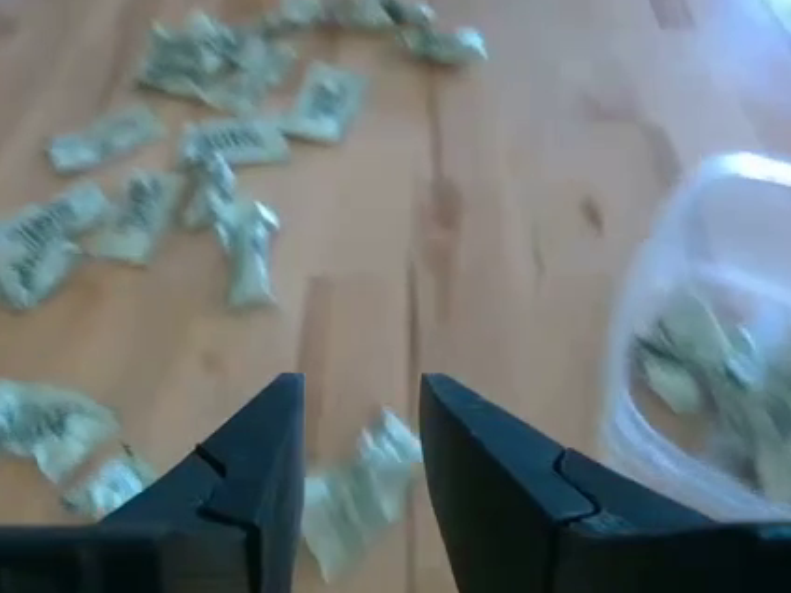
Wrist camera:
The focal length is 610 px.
**Question:** tcp to the single packet at 360,491 along the approach axis, how far
**Answer:** 0.068 meters

